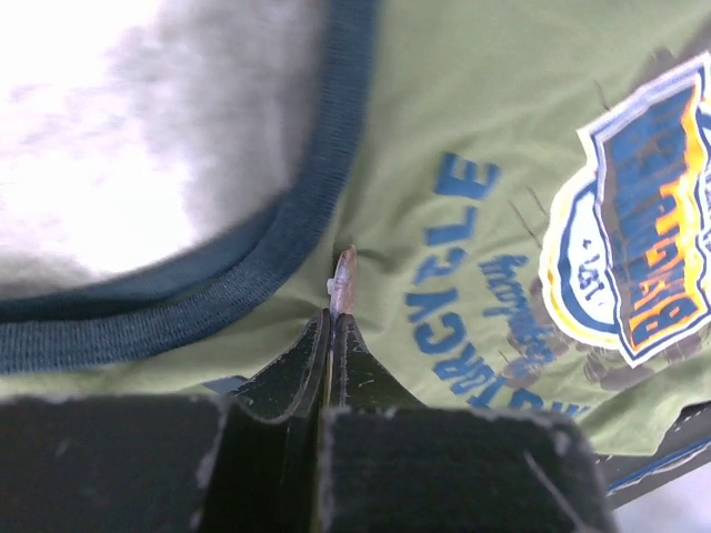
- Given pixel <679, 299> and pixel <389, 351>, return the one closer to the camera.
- I'd say pixel <389, 351>.
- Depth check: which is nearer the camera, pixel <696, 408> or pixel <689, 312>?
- pixel <689, 312>
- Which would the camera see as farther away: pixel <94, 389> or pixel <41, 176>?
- Looks like pixel <94, 389>.
